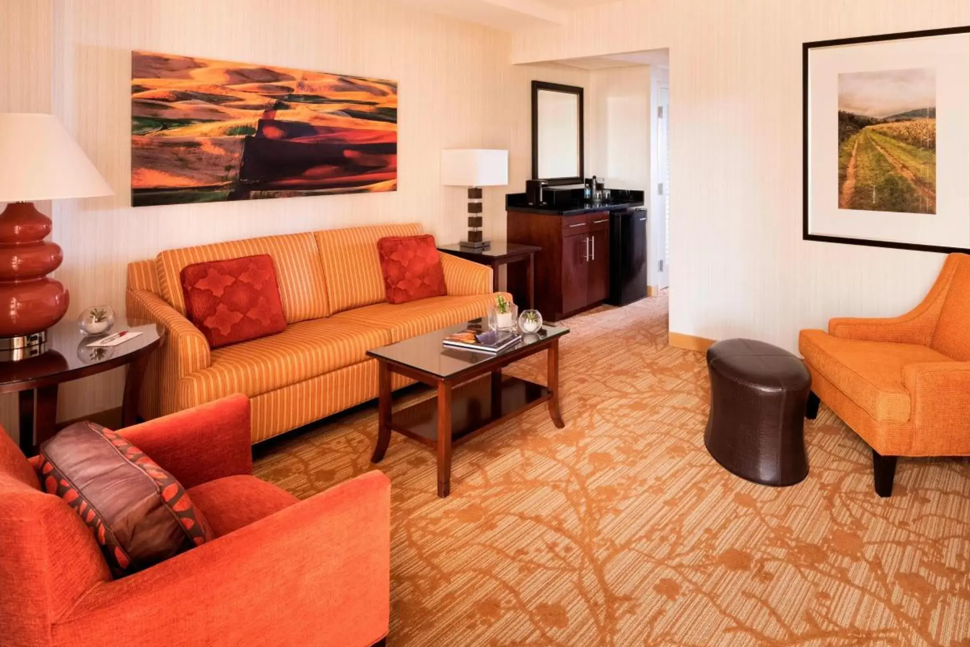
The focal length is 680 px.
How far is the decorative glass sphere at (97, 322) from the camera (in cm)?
303.7
